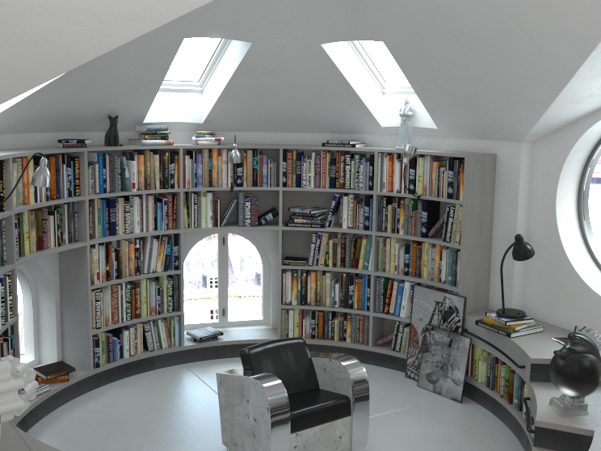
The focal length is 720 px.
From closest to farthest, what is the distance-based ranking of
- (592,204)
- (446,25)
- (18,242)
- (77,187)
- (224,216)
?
(446,25) → (18,242) → (77,187) → (224,216) → (592,204)

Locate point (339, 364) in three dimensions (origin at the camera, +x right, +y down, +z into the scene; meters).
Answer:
(0.28, 0.97, 5.03)

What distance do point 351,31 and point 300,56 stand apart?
62cm

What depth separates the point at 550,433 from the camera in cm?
439

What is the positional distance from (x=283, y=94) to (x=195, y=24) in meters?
1.30

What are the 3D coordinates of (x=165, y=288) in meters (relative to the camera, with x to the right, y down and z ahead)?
(-1.24, 0.58, 6.66)

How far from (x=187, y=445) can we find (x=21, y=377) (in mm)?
2014

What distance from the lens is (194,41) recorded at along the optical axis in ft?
63.0

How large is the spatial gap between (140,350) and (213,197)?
1542mm

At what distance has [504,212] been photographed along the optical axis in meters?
6.02

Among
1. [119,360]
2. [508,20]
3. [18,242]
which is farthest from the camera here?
[119,360]

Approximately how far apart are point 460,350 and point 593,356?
1.64 metres

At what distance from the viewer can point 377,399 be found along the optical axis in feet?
19.7

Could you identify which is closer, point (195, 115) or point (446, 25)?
point (446, 25)

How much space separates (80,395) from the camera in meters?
6.06

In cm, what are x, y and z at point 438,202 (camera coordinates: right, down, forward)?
(125, -21, 643)

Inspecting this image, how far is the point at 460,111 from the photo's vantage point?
19.3ft

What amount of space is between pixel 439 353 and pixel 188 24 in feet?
11.1

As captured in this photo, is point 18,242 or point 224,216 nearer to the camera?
point 18,242

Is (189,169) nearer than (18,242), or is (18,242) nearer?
(18,242)

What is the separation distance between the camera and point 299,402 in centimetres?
490

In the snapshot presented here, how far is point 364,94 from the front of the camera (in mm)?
6364

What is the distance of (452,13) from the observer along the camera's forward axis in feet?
14.7
